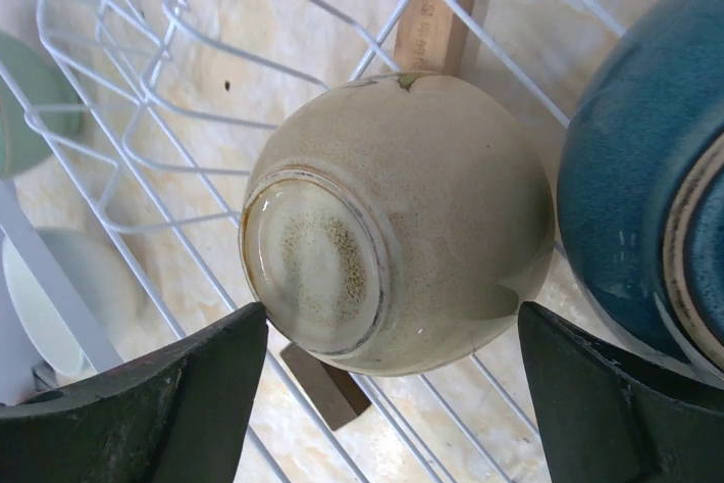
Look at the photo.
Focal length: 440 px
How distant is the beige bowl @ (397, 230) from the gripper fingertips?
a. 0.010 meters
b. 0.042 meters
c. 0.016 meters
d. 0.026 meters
b

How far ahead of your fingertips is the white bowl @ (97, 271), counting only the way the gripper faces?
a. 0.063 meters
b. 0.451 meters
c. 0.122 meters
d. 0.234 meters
c

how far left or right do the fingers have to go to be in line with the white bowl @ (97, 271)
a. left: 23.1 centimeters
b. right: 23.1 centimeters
a

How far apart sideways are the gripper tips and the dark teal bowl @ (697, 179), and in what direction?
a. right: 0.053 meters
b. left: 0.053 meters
a

